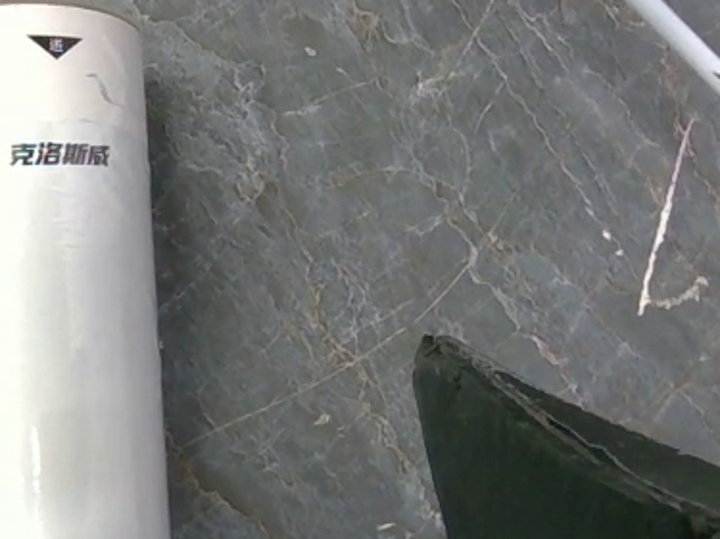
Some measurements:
Of the spot at pixel column 118, row 436 and the spot at pixel column 517, row 73, which sits deeper in the scene?
Depth comparison of the spot at pixel column 118, row 436 and the spot at pixel column 517, row 73: the farther is the spot at pixel column 517, row 73.
From the camera, how far is the spot at pixel column 363, row 50? I need it in millimetres.
Relative to the camera, the spot at pixel column 363, row 50 sits at a depth of 281 mm.
The spot at pixel column 559, row 100 is how far from the camera? I need it in millimetres.
Measured from the camera, the spot at pixel column 559, row 100 is 293 mm away.
